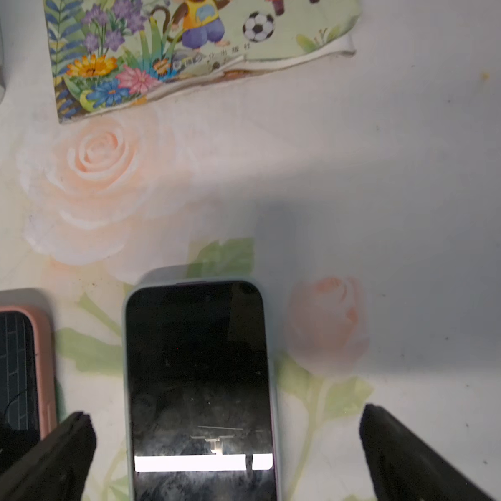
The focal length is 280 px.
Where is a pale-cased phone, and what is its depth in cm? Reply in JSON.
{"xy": [198, 381], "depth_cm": 14.2}
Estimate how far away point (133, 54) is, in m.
0.165
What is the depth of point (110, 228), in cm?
16.1
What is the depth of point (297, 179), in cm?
15.5
